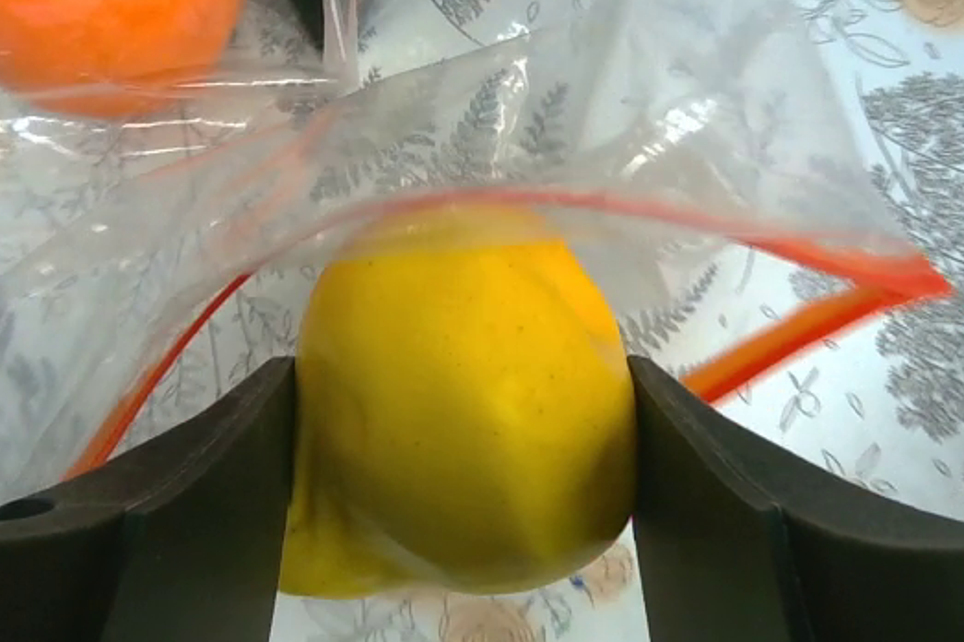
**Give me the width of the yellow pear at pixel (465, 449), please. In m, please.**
approx. 0.059 metres

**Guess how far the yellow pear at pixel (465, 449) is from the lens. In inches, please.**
approx. 4.4 inches

